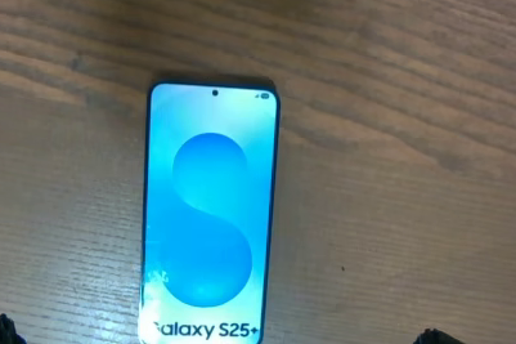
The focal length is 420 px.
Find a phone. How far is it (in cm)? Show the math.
Position in the image: (214, 120)
Endpoints: (144, 212), (270, 218)
Size in pixels = √((270 - 144)² + (218 - 212)²) = 126 px
True size ≈ 7.3 cm
Depth = focal length × true size / size in pixels = 420 × 7.3 / 126 = 24.3 cm
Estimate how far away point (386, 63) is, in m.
0.251
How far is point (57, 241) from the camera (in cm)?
24.6
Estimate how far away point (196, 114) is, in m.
0.235
